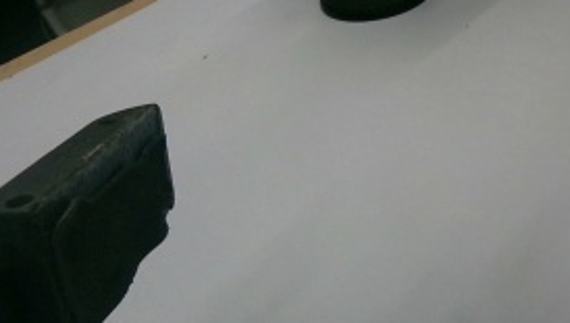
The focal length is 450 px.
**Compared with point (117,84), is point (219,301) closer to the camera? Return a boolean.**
True

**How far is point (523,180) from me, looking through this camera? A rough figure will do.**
7 inches.

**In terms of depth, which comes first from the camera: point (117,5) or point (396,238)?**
Point (396,238).

